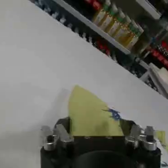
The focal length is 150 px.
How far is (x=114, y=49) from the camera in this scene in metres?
1.417

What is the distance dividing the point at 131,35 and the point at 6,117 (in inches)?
48.19

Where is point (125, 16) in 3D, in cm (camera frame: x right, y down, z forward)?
(32.9, -53.4, 118.3)

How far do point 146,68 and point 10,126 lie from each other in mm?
1267

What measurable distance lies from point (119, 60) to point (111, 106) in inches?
45.33

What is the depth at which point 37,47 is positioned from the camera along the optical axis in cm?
30.1

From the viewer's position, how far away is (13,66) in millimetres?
228

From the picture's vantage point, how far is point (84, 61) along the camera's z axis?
0.381 meters

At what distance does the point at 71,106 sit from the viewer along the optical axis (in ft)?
0.807

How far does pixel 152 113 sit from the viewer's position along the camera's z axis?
0.417 meters

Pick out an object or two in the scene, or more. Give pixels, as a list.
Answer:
- yellow fabric [88,112]

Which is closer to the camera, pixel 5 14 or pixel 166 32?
pixel 5 14

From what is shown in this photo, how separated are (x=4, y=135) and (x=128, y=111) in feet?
0.877

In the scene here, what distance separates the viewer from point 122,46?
1.245m

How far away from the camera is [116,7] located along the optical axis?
1.167 metres

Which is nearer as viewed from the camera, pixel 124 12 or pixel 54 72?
pixel 54 72

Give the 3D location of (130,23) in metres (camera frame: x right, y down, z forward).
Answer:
(0.367, -0.482, 1.187)

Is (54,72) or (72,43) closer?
(54,72)
